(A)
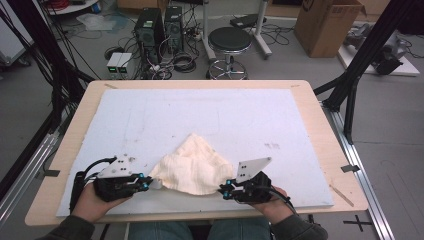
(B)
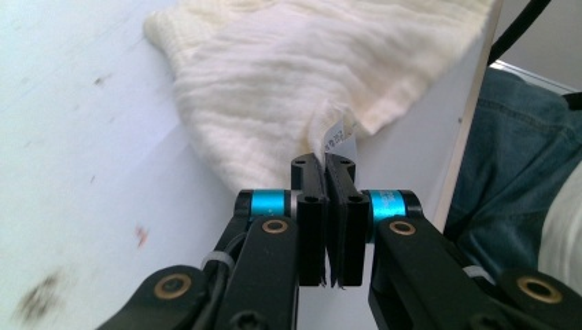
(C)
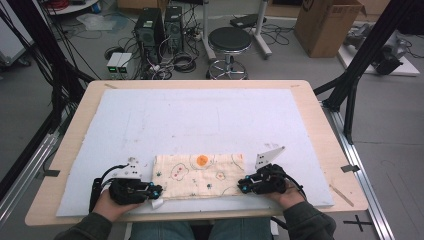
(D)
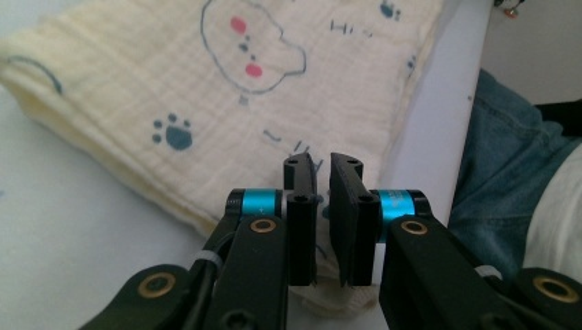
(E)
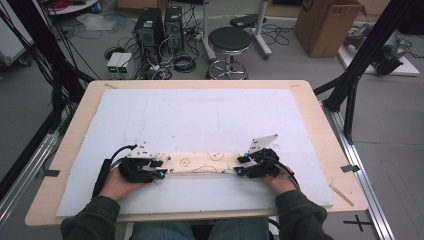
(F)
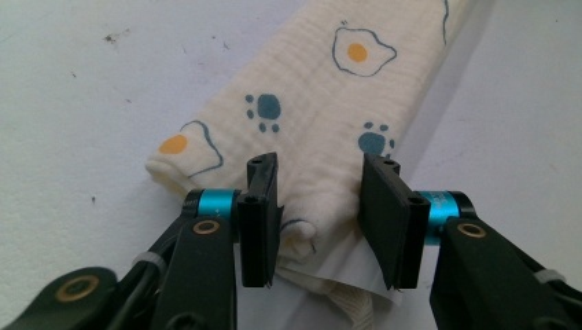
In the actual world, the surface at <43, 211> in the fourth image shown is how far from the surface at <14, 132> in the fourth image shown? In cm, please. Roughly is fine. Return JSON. {"estimate_cm": 3}
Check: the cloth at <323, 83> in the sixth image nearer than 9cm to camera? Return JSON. {"estimate": false}
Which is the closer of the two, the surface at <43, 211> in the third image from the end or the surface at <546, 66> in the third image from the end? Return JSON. {"estimate": "surface at <43, 211> in the third image from the end"}
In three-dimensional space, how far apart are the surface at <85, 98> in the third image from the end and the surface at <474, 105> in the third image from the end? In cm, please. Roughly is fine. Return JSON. {"estimate_cm": 31}
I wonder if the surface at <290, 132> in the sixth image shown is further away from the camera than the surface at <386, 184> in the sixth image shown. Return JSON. {"estimate": true}
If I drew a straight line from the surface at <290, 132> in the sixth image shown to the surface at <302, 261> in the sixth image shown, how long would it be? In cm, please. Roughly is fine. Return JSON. {"estimate_cm": 5}
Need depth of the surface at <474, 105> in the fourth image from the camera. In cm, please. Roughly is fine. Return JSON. {"estimate_cm": 29}
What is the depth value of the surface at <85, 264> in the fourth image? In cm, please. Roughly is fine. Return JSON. {"estimate_cm": 9}
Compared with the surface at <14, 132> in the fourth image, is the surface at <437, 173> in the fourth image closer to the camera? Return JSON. {"estimate": false}
